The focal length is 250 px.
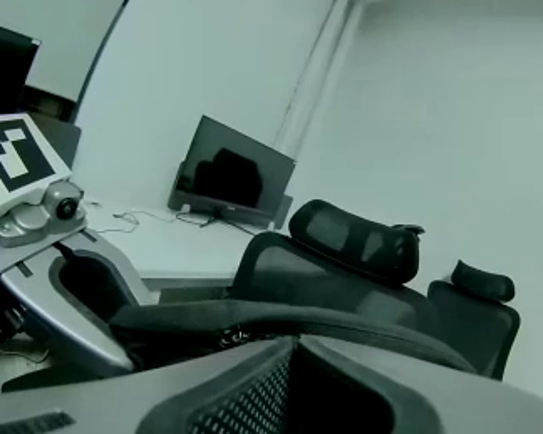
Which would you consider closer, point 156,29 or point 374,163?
point 156,29

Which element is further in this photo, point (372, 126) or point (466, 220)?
point (372, 126)

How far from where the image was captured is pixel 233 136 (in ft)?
3.76

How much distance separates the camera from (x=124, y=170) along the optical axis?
1.09 meters

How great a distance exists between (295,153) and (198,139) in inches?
34.49

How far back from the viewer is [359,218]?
72.8 cm

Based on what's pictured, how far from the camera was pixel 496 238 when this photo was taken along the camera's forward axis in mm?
1060

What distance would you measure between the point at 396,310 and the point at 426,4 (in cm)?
231.3

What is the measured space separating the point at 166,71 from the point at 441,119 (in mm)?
1577

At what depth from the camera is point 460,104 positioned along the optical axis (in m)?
1.25

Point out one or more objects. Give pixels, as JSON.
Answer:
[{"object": "bag", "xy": [258, 324]}]

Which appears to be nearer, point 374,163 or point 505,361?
point 505,361

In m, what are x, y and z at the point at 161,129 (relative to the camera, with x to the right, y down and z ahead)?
(-0.536, -0.417, 1.151)

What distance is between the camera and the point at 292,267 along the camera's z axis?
0.67 metres

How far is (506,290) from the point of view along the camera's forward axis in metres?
0.95

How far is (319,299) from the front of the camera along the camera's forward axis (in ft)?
1.99

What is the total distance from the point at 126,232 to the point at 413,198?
1.45m

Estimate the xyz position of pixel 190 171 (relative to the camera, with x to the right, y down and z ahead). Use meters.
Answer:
(-0.365, -0.201, 1.107)
